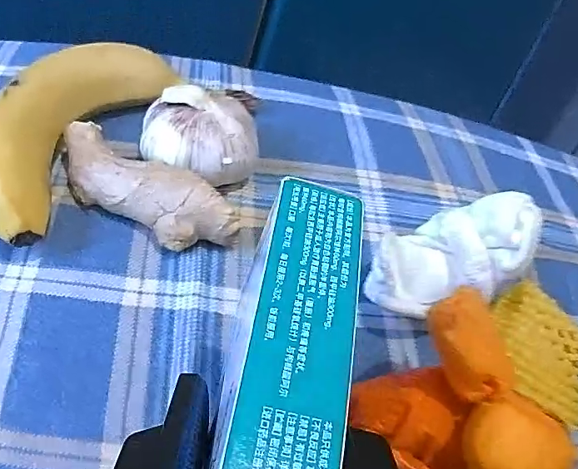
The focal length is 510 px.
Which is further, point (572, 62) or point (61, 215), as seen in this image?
point (572, 62)

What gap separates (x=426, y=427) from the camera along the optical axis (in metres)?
0.125

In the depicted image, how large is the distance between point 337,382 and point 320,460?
0.049ft

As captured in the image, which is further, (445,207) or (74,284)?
(445,207)

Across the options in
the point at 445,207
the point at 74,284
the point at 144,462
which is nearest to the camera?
the point at 144,462

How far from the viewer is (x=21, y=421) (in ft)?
0.456

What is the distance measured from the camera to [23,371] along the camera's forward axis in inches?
5.93

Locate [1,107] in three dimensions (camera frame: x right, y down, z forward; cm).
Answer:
(-12.0, -5.5, 18.7)

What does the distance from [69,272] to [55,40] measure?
0.341 metres

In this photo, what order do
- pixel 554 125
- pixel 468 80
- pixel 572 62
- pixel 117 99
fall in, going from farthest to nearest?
1. pixel 554 125
2. pixel 572 62
3. pixel 468 80
4. pixel 117 99

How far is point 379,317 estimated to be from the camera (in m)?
0.210

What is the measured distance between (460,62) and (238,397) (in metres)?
0.709

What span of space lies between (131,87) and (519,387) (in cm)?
22.5

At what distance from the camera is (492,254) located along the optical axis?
196 mm

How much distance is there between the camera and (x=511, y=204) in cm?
19.3

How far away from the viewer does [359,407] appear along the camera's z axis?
0.440ft

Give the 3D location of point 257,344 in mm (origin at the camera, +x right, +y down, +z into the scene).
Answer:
(-5, 19, 88)

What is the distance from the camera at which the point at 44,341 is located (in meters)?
0.160

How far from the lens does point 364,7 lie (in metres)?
0.547

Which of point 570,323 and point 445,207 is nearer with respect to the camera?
point 570,323

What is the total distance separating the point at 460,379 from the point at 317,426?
66 millimetres

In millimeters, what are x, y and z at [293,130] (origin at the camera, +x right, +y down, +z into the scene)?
(3, -58, 283)
